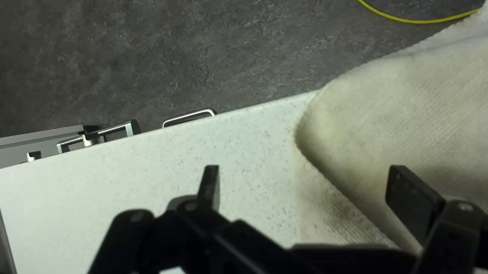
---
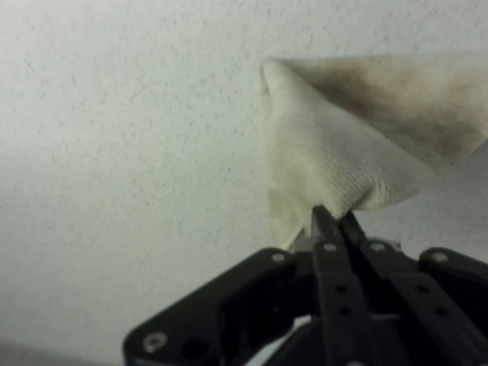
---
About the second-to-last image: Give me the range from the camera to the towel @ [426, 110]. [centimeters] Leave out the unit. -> 16.7
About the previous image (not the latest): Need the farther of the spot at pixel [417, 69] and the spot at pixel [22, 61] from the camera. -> spot at pixel [22, 61]
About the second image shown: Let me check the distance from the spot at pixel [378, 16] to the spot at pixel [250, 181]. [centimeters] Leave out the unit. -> 17.4
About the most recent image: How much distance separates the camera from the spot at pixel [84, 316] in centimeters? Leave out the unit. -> 52.2
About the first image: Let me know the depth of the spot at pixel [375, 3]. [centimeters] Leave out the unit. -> 97.6
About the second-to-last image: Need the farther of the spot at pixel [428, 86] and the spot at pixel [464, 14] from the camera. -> spot at pixel [464, 14]
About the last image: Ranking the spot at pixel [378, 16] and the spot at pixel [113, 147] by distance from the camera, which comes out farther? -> spot at pixel [113, 147]
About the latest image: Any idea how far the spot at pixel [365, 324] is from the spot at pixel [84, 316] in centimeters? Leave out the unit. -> 52.4
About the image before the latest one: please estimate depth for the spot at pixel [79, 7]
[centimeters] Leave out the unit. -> 203.0
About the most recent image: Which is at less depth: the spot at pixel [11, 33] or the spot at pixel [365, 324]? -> spot at pixel [365, 324]
